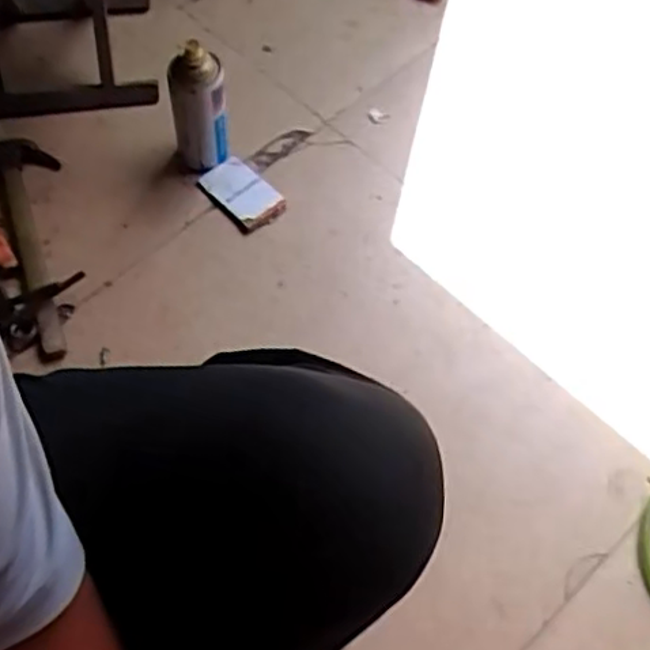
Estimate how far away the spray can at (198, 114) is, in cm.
93.5
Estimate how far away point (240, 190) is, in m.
0.982
